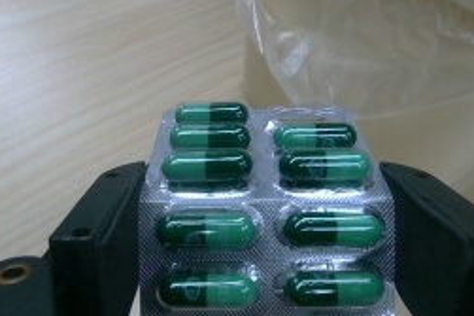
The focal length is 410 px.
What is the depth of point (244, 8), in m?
0.208
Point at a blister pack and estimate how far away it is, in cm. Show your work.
Pixel: (267, 207)
Edges: (140, 243), (393, 243)
Span in pixels = 393 - 140 = 253 px
True span ~ 5.3 cm
Distance from the camera = focal length * true span / span in pixels = 410 * 5.3 / 253 = 8.6 cm
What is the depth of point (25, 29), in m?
0.307
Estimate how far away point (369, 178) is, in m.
0.090
